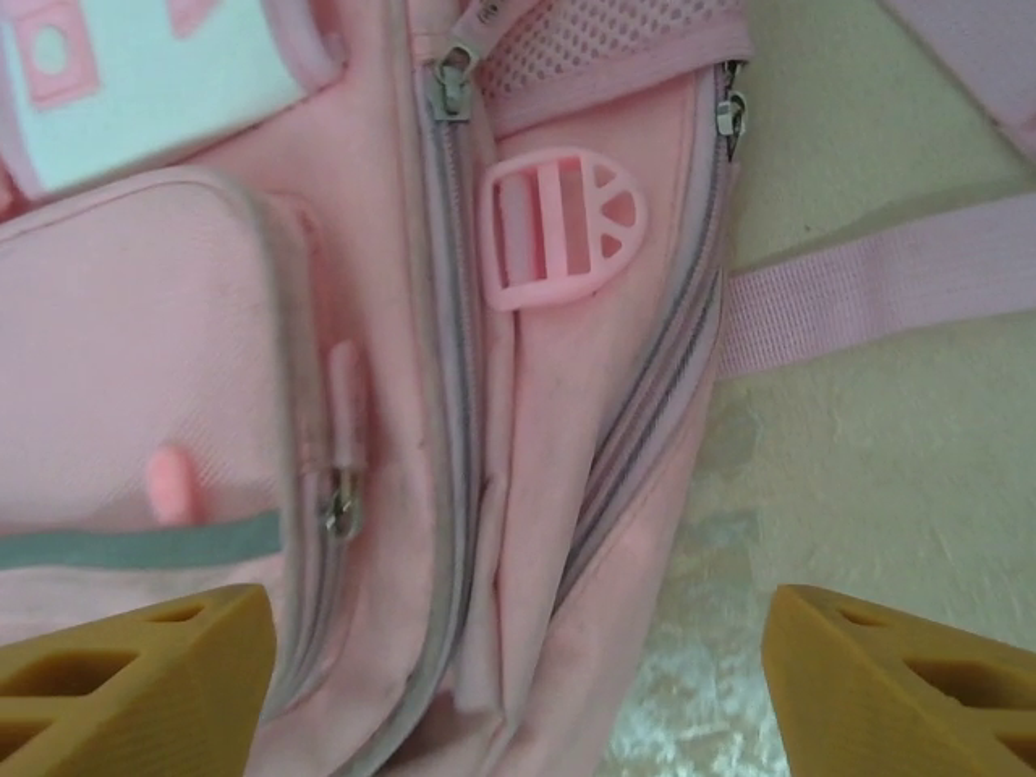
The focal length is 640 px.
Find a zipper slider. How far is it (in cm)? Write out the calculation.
Location: (732, 112)
Opposite edges: (732, 62), (732, 159)
Span in the image = 159 − 62 = 97 px
Actual span ≈ 2.1 cm
Distance from the camera = focal length × actual span / span in the image = 640 × 2.1 / 97 = 13.9 cm
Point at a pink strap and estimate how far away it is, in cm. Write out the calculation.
Location: (959, 266)
Opposite edges: (867, 238), (889, 334)
Span in the image = √((889 − 867)² + (334 − 238)²) = 98 px
Actual span ≈ 2.4 cm
Distance from the camera = focal length × actual span / span in the image = 640 × 2.4 / 98 = 15.7 cm
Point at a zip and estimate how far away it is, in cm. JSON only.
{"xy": [645, 421], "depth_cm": 14.8}
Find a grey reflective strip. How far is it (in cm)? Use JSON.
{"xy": [253, 538], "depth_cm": 13.9}
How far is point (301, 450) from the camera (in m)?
0.139
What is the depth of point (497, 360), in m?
0.149
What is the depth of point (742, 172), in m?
0.169
